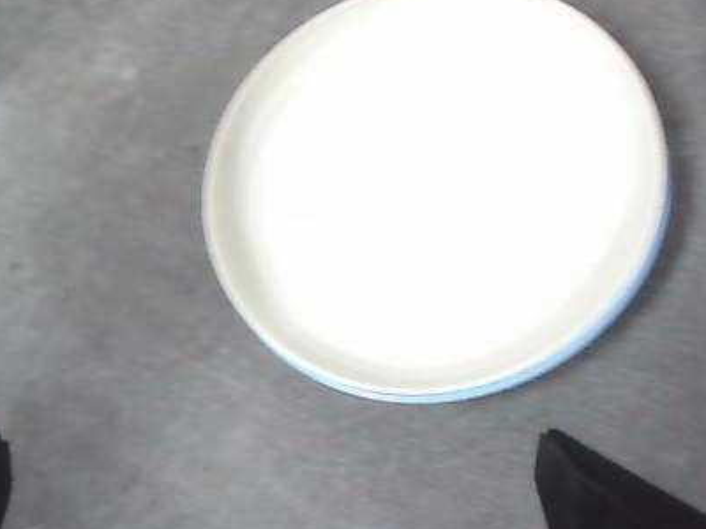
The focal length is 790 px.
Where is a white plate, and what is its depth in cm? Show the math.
Location: (438, 168)
Opposite edges: (205, 236), (664, 144)
Span in the image = sqrt((664 - 205)^2 + (236 - 144)^2) = 468 px
Real span ≈ 21.0 cm
Distance from the camera = focal length * real span / span in the image = 790 * 21.0 / 468 = 35.4 cm
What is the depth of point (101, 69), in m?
0.493
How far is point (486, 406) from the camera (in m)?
0.340
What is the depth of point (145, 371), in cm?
40.1
